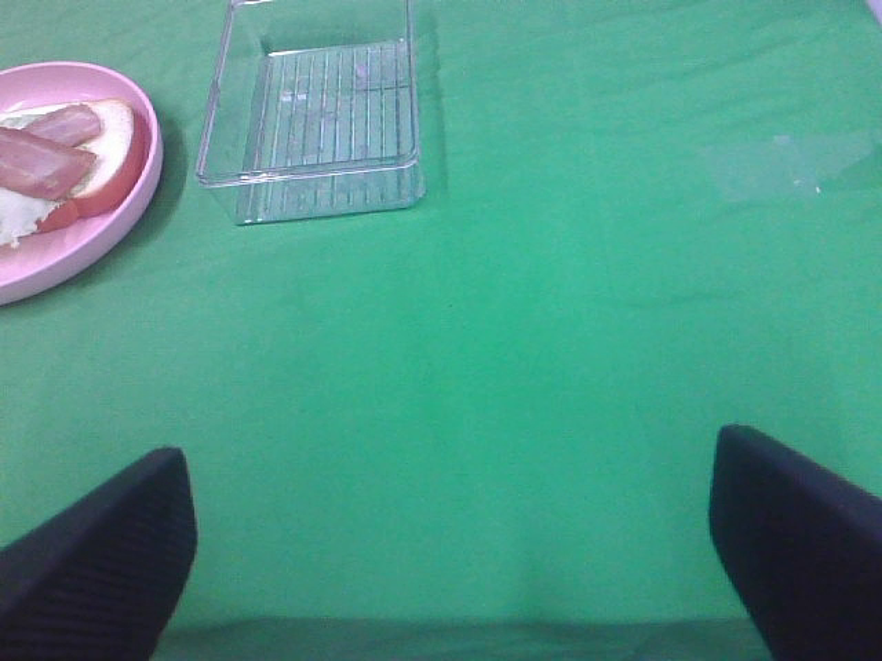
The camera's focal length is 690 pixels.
Side offset from my fingertips to the bacon strip at [42, 168] in centimeters?
Left by 24.3 cm.

Side offset from my fingertips to the plate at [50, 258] in centimeters?
Left by 23.3 cm.

I want to know how far the bacon strip at [42, 168] is from the camera. Answer in centimeters.
43.6 cm.

Along the approach axis, how far is the plate ahead of the jaws in centimeters?
31.4 cm.

